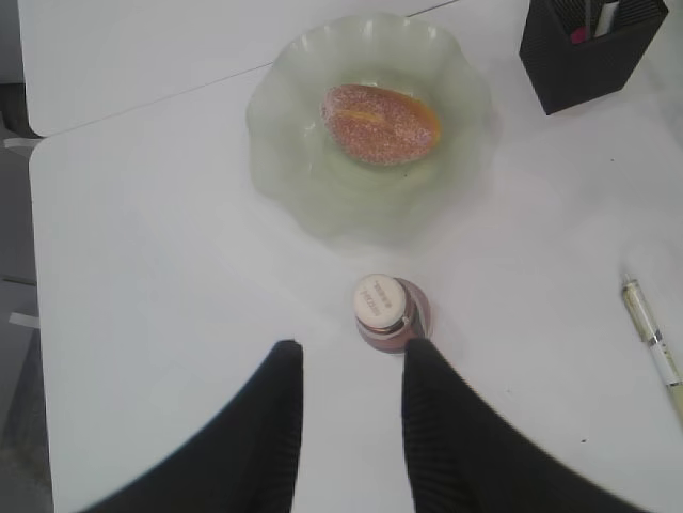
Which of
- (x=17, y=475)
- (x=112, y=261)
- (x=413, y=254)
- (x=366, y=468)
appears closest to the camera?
(x=366, y=468)

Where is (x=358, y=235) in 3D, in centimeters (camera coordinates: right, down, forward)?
(1.5, -0.3, 49.6)

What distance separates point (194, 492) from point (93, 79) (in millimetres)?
635

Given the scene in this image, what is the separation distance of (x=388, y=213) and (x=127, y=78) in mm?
342

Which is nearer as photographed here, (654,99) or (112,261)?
(654,99)

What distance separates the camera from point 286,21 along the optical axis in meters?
0.570

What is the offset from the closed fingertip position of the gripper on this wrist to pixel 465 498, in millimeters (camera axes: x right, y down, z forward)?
(13, 1, -53)

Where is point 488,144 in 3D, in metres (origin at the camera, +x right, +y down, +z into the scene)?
(0.137, -0.088, 0.494)

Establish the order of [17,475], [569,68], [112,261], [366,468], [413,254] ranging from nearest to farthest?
[569,68]
[366,468]
[413,254]
[112,261]
[17,475]

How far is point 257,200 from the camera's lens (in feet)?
1.723

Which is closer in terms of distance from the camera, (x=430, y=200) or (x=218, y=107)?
(x=430, y=200)

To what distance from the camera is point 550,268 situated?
45.5 centimetres

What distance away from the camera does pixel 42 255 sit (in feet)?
1.835

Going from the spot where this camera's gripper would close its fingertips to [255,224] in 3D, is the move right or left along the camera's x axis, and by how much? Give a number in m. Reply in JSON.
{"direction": "left", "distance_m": 0.088}

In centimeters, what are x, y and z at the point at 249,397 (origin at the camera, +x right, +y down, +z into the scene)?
(-1.6, 2.7, 9.1)

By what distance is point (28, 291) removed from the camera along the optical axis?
1.239 metres

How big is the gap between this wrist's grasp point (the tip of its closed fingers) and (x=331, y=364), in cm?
36.0

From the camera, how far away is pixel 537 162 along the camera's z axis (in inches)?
18.92

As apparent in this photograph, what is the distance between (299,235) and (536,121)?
24.6cm

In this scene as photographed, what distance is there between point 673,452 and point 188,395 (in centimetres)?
40.6

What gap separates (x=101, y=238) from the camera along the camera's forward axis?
55.0 centimetres

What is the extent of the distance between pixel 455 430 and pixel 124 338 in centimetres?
49.8

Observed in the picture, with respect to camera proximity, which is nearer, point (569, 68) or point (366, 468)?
point (569, 68)

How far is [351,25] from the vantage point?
492mm

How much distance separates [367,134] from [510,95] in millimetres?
151

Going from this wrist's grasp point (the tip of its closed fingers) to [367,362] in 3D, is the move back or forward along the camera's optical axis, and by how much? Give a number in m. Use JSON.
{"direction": "forward", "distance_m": 0.345}

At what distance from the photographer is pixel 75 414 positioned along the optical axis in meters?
0.509
